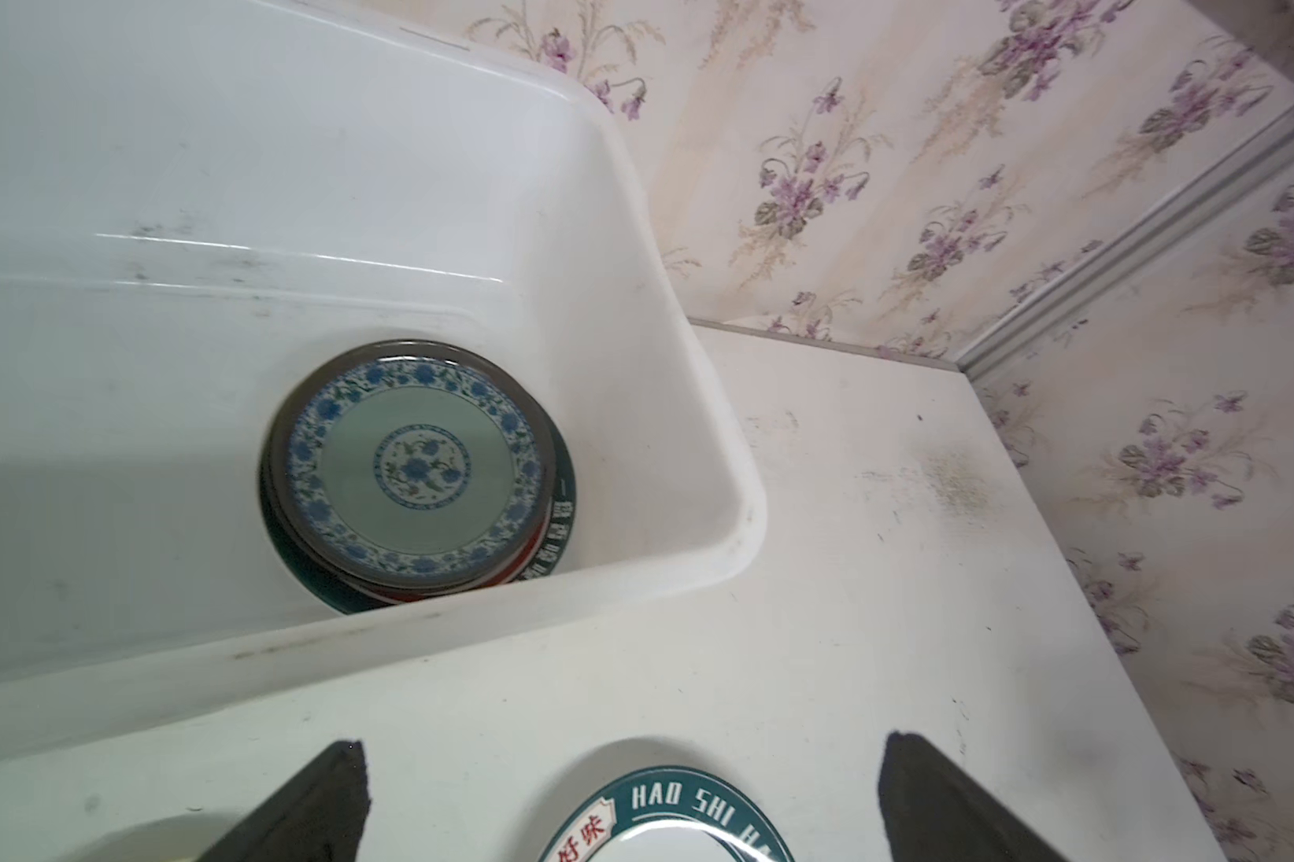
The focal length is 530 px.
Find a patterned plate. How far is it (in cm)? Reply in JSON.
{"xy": [410, 457], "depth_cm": 31.4}
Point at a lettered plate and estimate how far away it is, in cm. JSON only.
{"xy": [677, 856], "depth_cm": 28.9}
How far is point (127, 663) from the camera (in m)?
0.127
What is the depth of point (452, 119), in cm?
32.2
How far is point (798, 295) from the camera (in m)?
0.582
